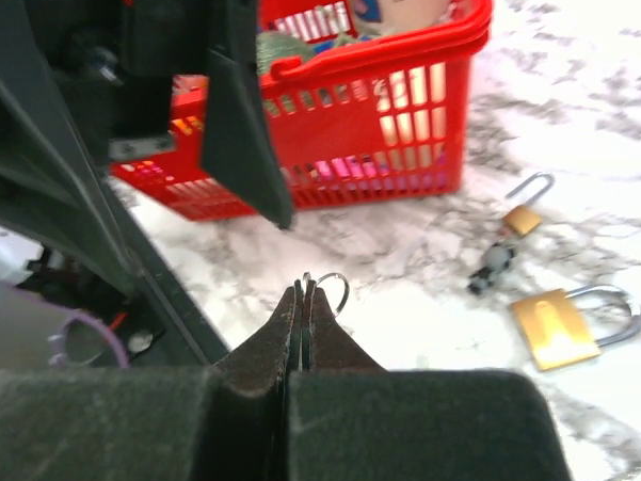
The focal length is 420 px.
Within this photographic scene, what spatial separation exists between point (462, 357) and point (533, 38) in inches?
17.62

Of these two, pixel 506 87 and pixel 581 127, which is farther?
pixel 506 87

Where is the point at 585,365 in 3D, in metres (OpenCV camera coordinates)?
(0.235, 0.111, 0.365)

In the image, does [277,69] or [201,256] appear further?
[201,256]

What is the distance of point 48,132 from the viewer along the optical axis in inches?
5.43

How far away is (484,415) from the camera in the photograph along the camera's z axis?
0.104 ft

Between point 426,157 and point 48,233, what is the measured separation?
346mm

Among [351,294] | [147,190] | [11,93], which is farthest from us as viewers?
[147,190]

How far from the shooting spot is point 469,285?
0.43m

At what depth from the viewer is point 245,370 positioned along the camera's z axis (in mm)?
78

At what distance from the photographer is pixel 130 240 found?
0.65m

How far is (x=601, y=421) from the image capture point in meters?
0.34

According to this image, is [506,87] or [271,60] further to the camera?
[506,87]

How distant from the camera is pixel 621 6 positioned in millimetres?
540

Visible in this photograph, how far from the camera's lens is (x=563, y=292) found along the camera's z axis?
0.39 m

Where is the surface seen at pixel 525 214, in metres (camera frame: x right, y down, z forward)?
(0.216, -0.027, 0.437)

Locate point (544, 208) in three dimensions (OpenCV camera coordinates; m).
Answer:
(0.241, -0.034, 0.446)

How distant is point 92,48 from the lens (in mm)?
181

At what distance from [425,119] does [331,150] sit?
0.10m

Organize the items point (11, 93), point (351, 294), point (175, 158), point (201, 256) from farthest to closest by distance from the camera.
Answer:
point (201, 256) > point (351, 294) > point (175, 158) > point (11, 93)

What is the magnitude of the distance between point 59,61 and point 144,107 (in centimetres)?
4.6

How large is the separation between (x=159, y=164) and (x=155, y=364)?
0.25m
